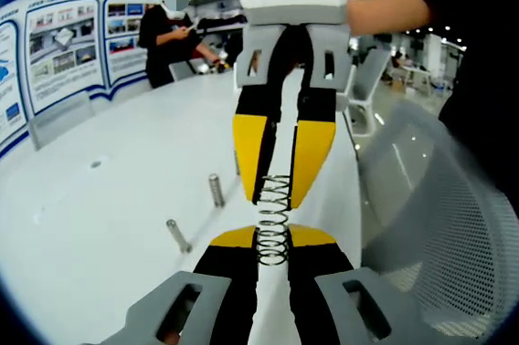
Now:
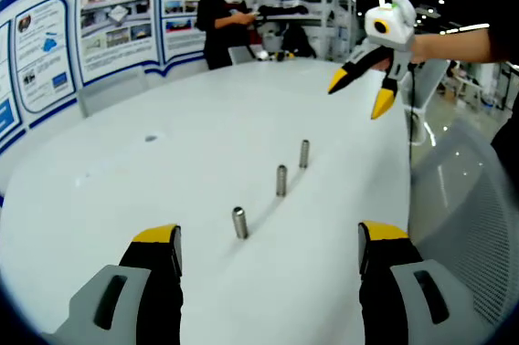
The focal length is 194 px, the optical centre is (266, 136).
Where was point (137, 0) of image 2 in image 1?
[82, 21]
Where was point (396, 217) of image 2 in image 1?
[345, 210]
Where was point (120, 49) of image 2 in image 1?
[66, 75]
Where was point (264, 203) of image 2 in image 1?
[204, 214]
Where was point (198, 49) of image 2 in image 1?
[141, 69]
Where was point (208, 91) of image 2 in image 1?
[149, 111]
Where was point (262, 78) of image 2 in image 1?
[202, 92]
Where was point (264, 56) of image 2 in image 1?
[205, 69]
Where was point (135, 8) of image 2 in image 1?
[80, 30]
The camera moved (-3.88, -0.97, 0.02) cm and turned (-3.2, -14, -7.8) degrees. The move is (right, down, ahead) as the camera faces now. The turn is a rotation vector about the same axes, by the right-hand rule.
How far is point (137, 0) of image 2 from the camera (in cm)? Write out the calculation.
In image 1: (82, 21)
Lens distortion: too large to triangulate
Estimated depth ≈ 136.2 cm
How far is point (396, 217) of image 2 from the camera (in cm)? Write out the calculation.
In image 1: (345, 210)
Lens distortion: too large to triangulate
Estimated depth ≈ 23.9 cm
